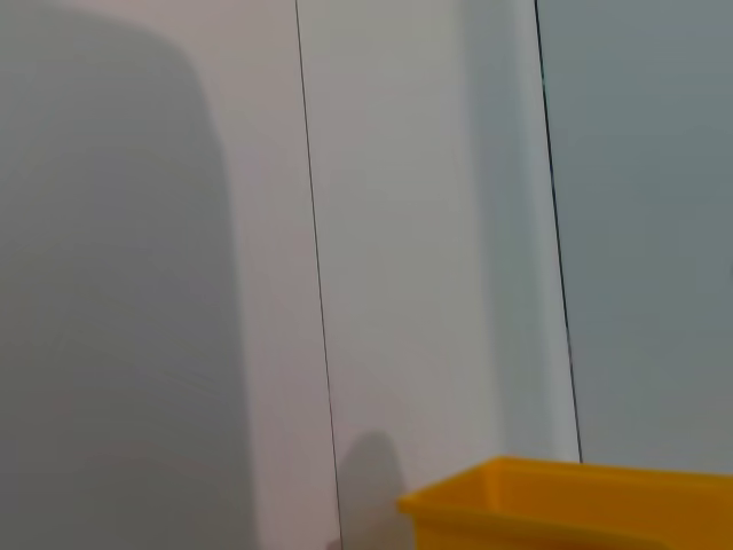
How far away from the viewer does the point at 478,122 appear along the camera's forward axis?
74.6cm

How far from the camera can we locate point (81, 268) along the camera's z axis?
0.412 meters

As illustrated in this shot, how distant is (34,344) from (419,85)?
1.428 feet

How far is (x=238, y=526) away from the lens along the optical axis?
475mm

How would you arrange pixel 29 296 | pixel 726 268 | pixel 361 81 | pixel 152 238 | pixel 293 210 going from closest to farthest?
pixel 29 296 → pixel 152 238 → pixel 293 210 → pixel 361 81 → pixel 726 268

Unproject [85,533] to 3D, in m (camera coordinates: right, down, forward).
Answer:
(-0.154, 0.144, 0.398)

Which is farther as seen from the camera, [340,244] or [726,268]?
[726,268]

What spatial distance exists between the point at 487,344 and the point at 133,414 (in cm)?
39.9

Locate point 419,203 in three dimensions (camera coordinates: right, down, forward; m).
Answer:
(0.058, -0.071, 0.658)

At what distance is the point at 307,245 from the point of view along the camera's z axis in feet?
1.792

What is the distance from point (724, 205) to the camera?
733 millimetres

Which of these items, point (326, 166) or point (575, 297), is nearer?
point (326, 166)

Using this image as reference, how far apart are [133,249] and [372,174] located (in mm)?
244

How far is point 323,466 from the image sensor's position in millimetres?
537

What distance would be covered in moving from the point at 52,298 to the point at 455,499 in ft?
1.043

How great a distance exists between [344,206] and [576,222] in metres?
0.363

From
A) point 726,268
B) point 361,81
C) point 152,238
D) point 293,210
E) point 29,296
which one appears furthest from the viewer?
point 726,268

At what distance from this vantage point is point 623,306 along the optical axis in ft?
2.609

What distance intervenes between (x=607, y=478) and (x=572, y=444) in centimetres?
31.4

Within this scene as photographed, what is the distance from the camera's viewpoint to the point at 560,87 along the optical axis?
0.836 m

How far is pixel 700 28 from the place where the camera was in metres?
0.744

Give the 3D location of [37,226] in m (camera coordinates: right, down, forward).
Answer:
(-0.180, -0.029, 0.395)

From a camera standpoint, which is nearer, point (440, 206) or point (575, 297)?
point (440, 206)
